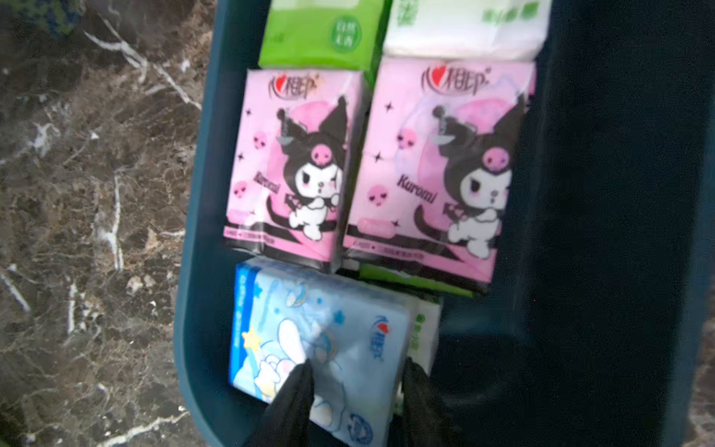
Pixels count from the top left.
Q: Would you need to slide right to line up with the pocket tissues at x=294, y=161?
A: No
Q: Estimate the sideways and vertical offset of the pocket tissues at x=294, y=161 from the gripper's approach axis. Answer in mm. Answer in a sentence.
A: Shift 24 millimetres left and 66 millimetres up.
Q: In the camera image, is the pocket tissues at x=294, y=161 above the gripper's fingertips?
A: Yes.
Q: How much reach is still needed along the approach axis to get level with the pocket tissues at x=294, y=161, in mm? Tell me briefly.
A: About 35 millimetres, forward only.
